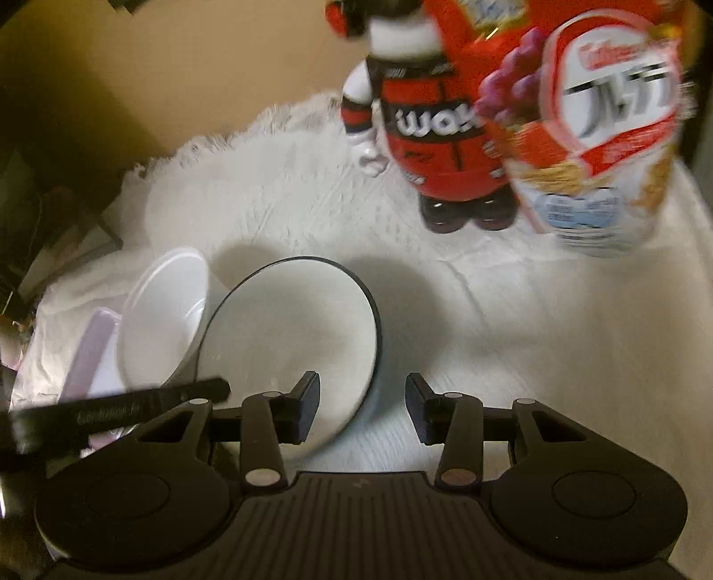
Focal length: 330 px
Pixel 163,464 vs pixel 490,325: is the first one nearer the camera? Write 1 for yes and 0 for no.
1
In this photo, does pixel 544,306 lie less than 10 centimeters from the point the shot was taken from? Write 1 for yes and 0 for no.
0
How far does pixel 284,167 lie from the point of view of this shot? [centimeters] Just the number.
31.8
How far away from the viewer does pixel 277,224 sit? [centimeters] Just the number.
33.0
